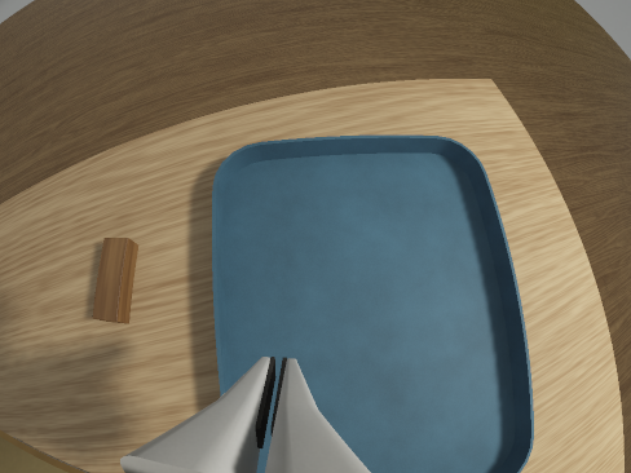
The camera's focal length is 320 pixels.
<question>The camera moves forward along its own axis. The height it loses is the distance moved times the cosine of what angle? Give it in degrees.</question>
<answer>20 deg</answer>
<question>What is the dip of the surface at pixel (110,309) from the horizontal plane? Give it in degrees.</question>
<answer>2 deg</answer>
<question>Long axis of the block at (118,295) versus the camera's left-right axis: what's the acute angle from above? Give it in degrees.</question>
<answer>90 deg</answer>
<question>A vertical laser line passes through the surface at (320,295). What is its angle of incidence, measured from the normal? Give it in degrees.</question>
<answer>0 deg</answer>
